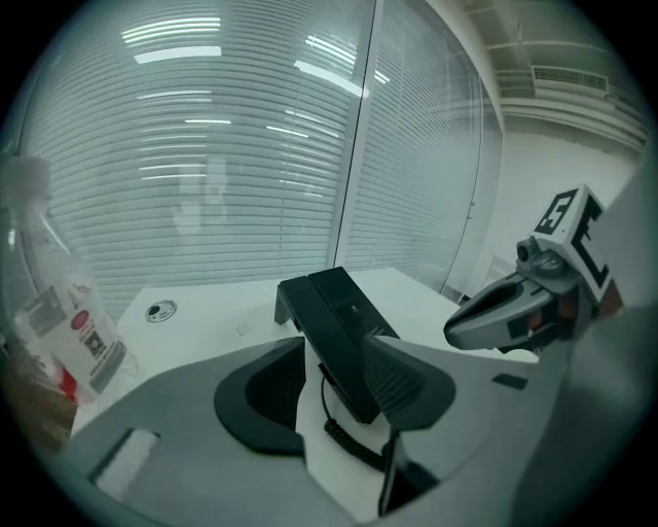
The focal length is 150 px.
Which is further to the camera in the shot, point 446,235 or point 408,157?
point 446,235

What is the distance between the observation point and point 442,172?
1.863ft

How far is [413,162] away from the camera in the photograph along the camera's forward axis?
0.48 meters

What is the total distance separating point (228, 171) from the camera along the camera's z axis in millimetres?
262

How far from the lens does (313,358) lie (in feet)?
0.67

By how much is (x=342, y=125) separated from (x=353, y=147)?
0.08 metres

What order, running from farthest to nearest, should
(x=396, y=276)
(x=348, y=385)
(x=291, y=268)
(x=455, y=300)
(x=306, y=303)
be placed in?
(x=455, y=300), (x=396, y=276), (x=291, y=268), (x=306, y=303), (x=348, y=385)

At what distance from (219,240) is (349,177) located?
34.7cm

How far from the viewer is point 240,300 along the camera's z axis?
28.4 centimetres

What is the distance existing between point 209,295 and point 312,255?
0.28 meters

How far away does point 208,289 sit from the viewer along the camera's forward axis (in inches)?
11.26

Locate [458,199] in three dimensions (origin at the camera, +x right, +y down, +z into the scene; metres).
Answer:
(0.736, -0.366, 0.710)

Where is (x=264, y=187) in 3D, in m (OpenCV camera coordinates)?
(-0.148, -0.168, 0.314)

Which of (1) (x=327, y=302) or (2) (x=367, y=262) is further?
(2) (x=367, y=262)

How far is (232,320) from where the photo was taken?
9.11 inches

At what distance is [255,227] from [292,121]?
262 mm

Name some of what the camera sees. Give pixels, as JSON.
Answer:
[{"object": "coiled cord", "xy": [355, 448]}]

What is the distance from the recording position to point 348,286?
0.23 m
